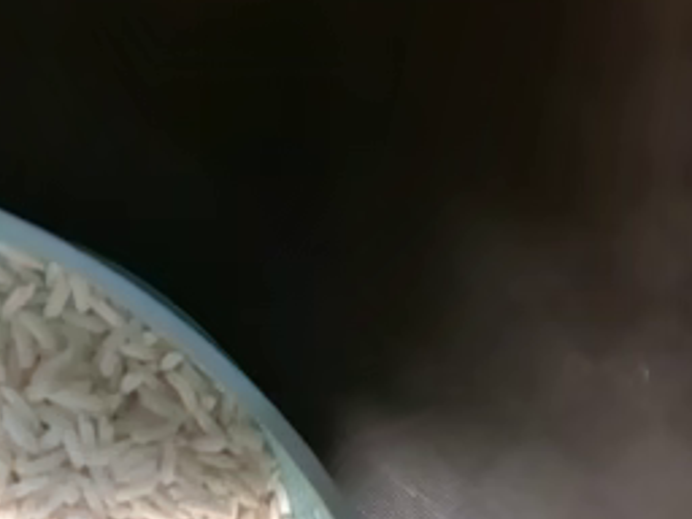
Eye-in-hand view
Can you tell how far the spot at pixel x=301, y=336 is from the camera? I need it in mm. Digits only. -> 118
what is distance of the spot at pixel x=304, y=182 to the camera
I need it in mm. Digits only. -> 115
Checking: how far is the spot at pixel x=150, y=66 from my camera right now? I need it in mm. Digits only. -> 111
What is the direct line distance between the spot at pixel x=398, y=171 and the spot at pixel x=304, y=182? I need it in mm. Digits only. -> 12
What distance is there between the spot at pixel x=344, y=122 and the spot at pixel x=150, y=66? I need it in mm. Digits only. -> 25
distance from camera to the spot at pixel x=398, y=171? I need it in mm. Digits only. -> 115
So how far away from us is the spot at pixel x=477, y=282 in this picture? I need it in mm. Digits only. -> 119
